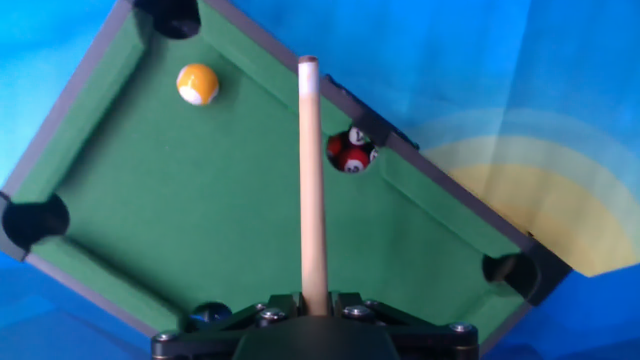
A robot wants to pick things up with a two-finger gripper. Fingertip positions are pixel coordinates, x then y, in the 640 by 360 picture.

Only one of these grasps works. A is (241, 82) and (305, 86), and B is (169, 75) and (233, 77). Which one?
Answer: B

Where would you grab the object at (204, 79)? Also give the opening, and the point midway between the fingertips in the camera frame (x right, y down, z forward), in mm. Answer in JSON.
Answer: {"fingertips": [[189, 47], [214, 118]], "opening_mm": 48, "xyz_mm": [-80, -61, 299]}

